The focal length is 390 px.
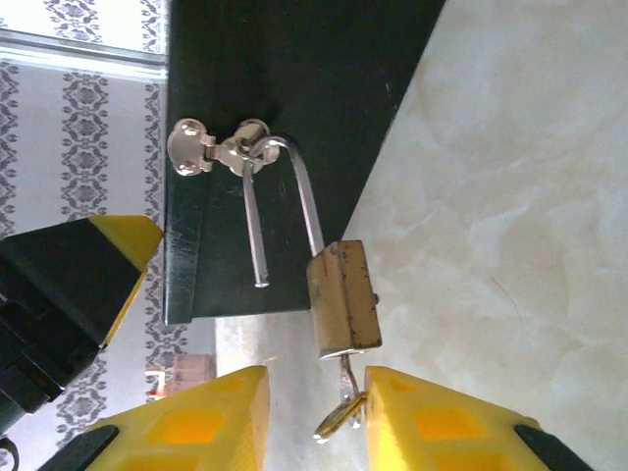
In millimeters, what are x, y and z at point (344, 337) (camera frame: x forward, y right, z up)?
(84, 7, -21)

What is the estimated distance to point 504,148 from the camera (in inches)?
4.18

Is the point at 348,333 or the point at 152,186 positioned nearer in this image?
the point at 348,333

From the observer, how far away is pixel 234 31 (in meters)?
0.11

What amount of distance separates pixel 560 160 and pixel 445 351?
0.227 feet

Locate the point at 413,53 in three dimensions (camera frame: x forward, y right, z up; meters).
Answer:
(0.136, 0.035, 0.066)

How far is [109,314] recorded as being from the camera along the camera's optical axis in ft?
0.56

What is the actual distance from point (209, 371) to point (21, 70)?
0.60 metres

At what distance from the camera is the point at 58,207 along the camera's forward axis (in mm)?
652

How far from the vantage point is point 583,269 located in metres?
0.09

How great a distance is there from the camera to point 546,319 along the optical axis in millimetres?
95

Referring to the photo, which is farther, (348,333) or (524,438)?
(348,333)

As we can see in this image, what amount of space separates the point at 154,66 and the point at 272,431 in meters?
0.68

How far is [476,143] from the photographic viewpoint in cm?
11.6

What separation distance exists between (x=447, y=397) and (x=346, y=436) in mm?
142

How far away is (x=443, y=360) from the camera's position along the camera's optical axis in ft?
0.43

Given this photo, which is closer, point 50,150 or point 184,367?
point 184,367
